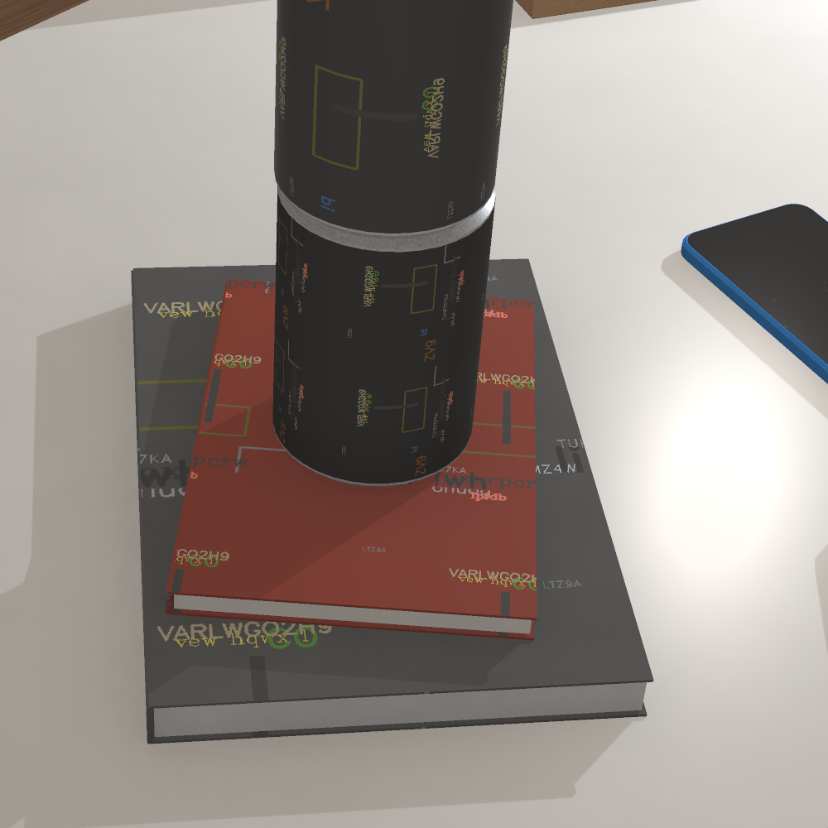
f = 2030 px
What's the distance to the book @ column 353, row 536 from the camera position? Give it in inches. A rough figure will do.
About 28 inches

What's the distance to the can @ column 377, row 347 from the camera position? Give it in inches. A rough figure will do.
About 27 inches

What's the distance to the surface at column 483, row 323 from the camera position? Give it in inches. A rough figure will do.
About 32 inches

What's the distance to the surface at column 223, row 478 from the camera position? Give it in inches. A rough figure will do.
About 29 inches

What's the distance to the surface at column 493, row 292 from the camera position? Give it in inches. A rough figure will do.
About 33 inches

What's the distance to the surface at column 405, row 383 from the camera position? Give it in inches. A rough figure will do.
About 27 inches

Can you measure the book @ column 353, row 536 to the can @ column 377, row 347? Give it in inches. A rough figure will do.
About 3 inches

